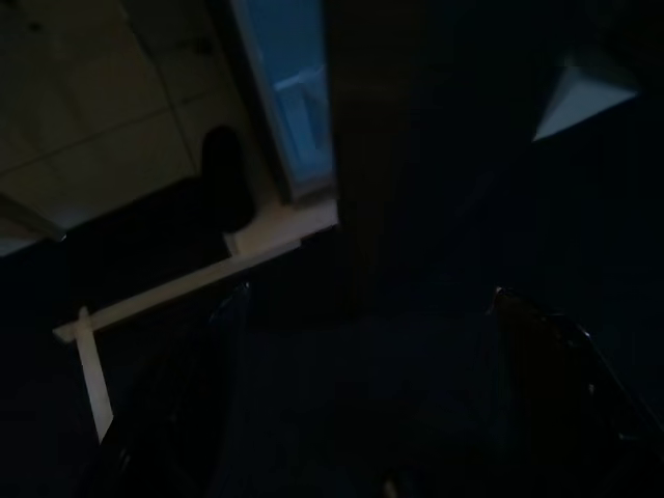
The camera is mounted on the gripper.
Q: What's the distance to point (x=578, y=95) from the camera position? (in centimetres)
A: 90.5 cm
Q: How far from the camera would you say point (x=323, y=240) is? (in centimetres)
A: 80.6 cm
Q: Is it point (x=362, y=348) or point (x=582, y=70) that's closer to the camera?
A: point (x=362, y=348)
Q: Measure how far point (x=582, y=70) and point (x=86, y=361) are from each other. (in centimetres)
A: 116.1 cm
